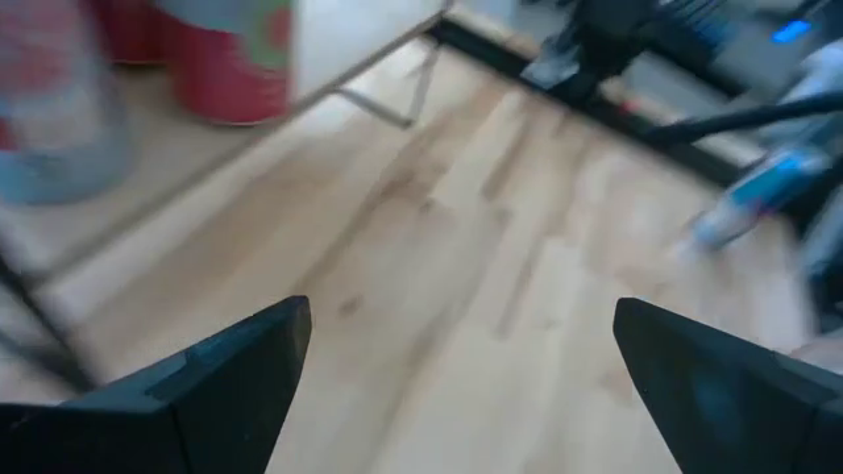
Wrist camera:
If the fingertips moved straight toward the red can near (x=227, y=34) and could travel 7 cm, would they reach it?
Answer:
no
Should the robot move its gripper left or right to line up with the pink Raspberry Lime can near (x=66, y=159)?
Answer:
left
Down or up in the picture: which way must the pink Raspberry Lime can near (x=66, y=159) go to end up at the red can near (x=227, y=34)?
Answer:
up
Will moving the gripper forward by 3 cm undershoot the pink Raspberry Lime can near (x=66, y=159) at the fingertips?
Answer:
yes
